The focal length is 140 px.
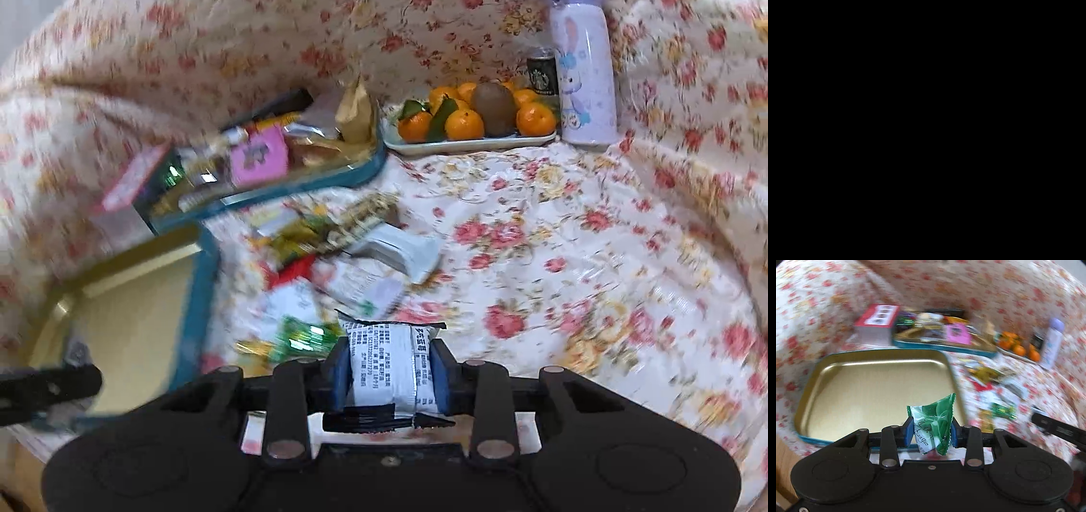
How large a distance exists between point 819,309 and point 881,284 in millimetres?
235

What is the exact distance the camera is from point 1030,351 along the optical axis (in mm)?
418

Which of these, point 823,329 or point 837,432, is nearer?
point 837,432

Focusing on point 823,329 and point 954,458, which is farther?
point 823,329

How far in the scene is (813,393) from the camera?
0.756 ft

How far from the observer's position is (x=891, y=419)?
23.8 cm

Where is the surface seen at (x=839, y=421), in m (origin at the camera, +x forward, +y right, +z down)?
(0.214, -0.167, 0.063)

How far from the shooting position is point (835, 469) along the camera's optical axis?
0.046m

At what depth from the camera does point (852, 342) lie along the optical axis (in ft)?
1.186

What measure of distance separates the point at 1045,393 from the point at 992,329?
0.257m

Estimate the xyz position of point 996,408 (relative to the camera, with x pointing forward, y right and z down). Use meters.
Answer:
(0.269, 0.128, 0.045)

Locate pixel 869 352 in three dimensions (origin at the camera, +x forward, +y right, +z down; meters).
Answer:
(0.299, -0.144, -0.077)

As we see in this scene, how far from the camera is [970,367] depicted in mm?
330

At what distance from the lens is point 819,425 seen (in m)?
0.199

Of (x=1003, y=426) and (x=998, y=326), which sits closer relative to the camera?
(x=1003, y=426)

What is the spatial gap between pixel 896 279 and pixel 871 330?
0.693 feet

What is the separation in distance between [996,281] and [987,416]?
399 millimetres

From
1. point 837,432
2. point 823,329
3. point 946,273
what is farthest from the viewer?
point 946,273

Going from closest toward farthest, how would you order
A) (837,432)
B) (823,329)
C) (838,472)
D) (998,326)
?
(838,472) → (837,432) → (823,329) → (998,326)

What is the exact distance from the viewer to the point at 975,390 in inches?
12.06

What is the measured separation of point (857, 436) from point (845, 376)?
25.4 centimetres

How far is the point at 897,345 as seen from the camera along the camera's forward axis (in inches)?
14.15

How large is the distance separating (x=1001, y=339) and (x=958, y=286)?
0.221m
